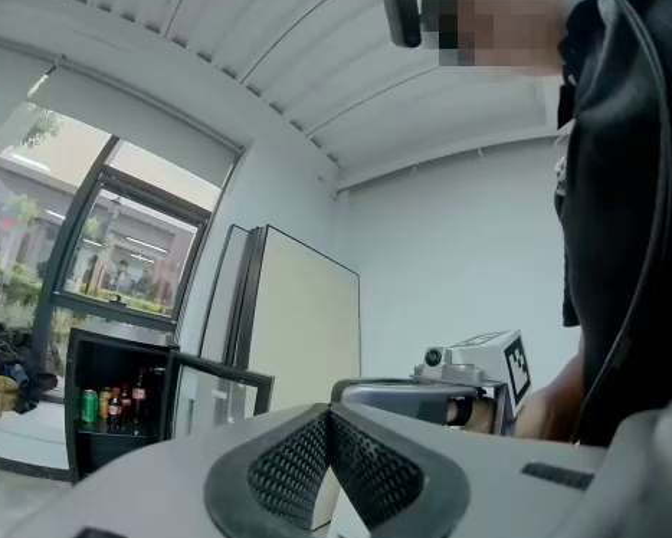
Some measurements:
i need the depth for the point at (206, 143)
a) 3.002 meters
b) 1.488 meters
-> b)
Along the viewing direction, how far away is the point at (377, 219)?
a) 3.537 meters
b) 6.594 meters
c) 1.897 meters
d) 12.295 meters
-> c)
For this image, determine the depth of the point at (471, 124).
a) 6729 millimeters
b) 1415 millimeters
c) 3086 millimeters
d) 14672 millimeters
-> b)
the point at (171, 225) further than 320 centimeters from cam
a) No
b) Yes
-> a)
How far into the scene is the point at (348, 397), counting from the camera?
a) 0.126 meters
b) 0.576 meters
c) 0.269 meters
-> a)
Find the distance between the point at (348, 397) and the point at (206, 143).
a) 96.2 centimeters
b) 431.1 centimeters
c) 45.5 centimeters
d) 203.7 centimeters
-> d)
